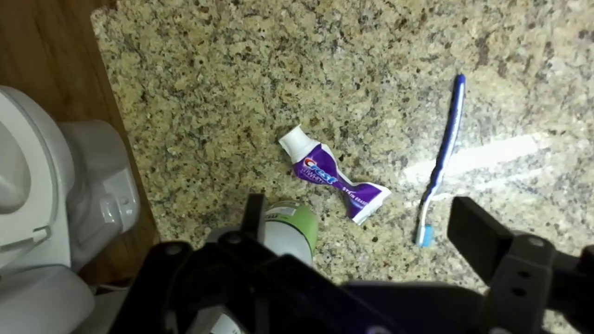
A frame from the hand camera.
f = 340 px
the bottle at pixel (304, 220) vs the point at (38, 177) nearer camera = The bottle at pixel (304, 220)
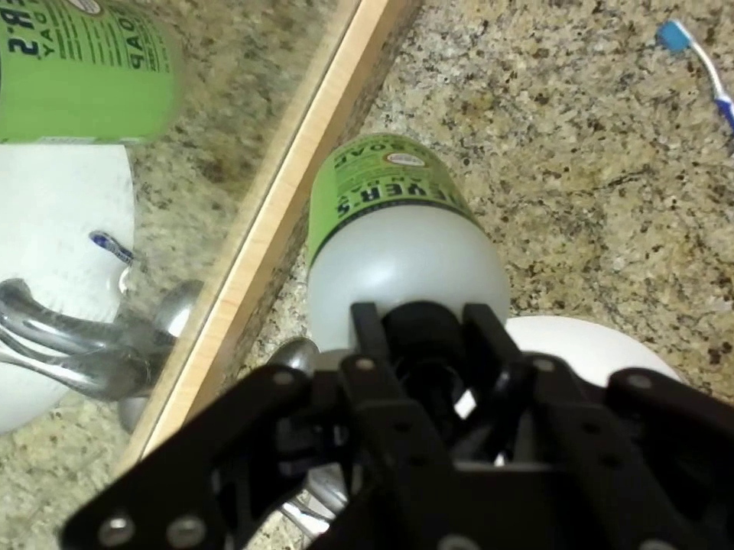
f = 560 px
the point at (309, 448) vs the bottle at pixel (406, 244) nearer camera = The point at (309, 448)
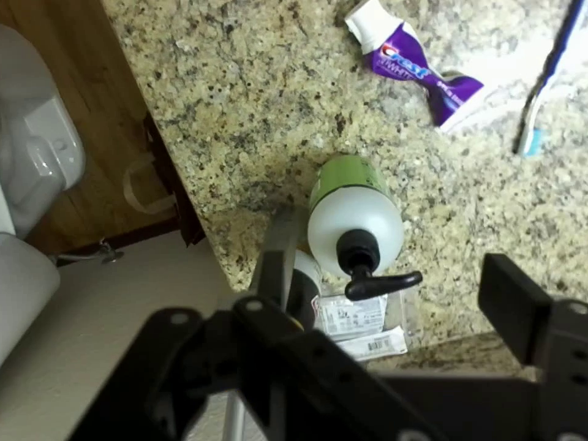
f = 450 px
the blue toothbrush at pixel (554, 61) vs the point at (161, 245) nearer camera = The blue toothbrush at pixel (554, 61)
